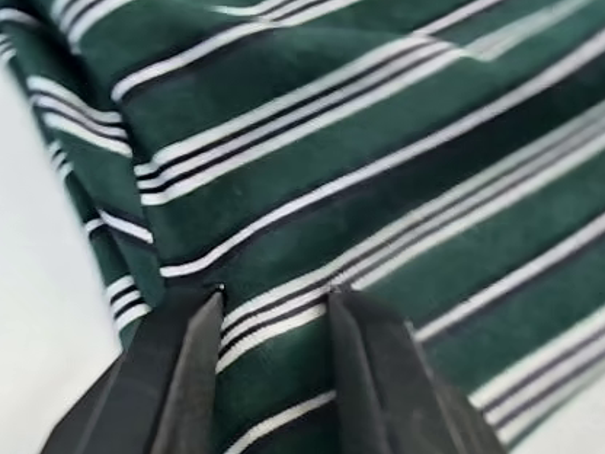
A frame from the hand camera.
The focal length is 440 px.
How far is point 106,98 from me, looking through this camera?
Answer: 10.2 centimetres from the camera.
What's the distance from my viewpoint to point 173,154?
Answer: 10.0 centimetres from the camera.
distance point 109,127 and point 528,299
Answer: It comes to 10.5 centimetres.
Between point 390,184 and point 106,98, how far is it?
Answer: They're about 7.1 centimetres apart.
